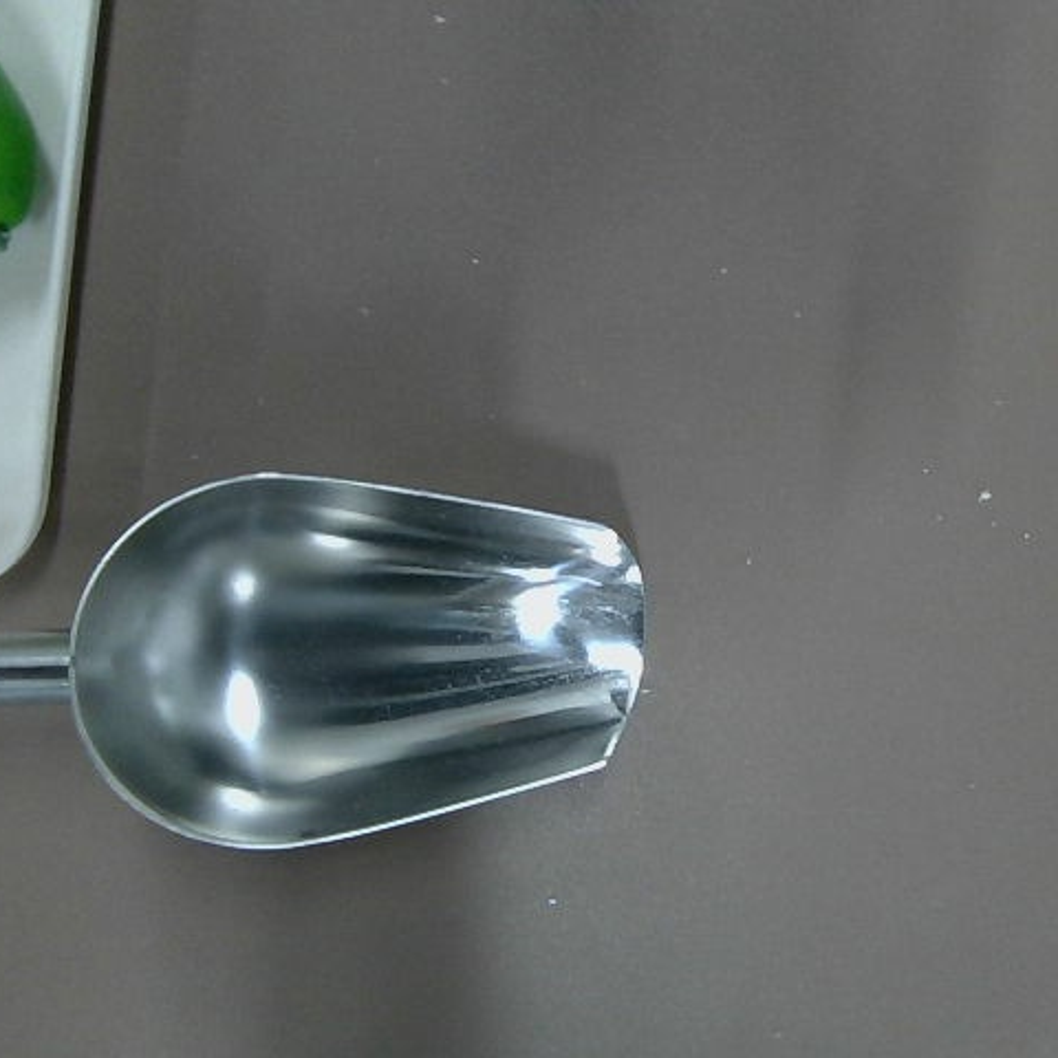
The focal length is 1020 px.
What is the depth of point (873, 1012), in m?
0.321
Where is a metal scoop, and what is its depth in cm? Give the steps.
Pixel: (364, 657)
Edge pixels: (271, 474), (271, 847)
Apparent span = 847 - 474 = 373 px
Physical span ≈ 9.8 cm
Distance from the camera = focal length · physical span / apparent span = 1020 · 9.8 / 373 = 26.8 cm
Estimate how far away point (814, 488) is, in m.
0.297
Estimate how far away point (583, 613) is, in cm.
29.4
